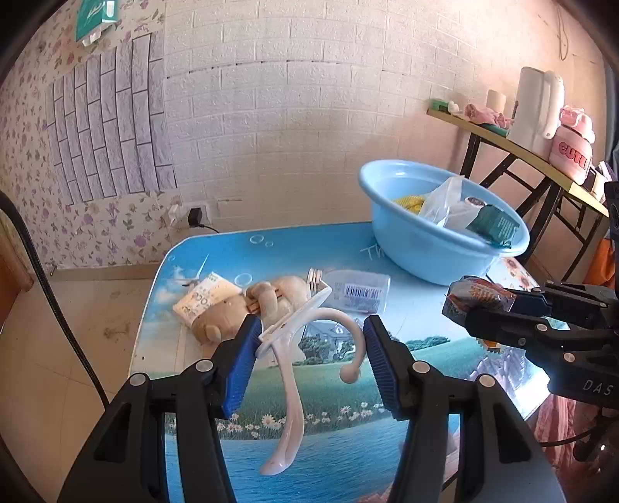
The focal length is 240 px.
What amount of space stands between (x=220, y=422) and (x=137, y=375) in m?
0.120

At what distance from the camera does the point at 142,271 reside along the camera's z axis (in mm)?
929

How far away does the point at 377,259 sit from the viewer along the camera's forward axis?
307 mm

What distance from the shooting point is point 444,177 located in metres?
0.359

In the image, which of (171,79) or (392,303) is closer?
(392,303)

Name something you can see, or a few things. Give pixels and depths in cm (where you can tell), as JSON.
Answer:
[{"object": "side table", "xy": [521, 146]}, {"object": "clear bottle", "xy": [356, 289]}, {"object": "white plastic hanger hook", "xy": [288, 371]}, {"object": "wall socket", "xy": [195, 217], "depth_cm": 75.6}, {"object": "cream packet", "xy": [200, 300], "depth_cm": 21.2}, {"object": "beige plush toy", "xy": [247, 306], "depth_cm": 18.2}]

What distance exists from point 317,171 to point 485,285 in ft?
2.430

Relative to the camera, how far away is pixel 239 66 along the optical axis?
50.3 cm

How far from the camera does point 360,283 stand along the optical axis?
0.734 feet

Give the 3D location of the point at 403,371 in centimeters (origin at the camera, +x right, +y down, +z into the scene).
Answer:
(3.3, 4.1, 7.4)

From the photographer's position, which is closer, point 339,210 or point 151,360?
point 151,360

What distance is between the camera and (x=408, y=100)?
625 millimetres

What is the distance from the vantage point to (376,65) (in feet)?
1.781

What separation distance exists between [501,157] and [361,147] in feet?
2.270

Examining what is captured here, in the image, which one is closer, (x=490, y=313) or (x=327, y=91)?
(x=490, y=313)

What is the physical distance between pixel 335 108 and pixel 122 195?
0.844 meters

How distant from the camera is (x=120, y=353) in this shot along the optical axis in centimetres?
65.9

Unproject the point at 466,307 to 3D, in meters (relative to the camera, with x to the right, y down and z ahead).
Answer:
(0.088, 0.028, 0.112)
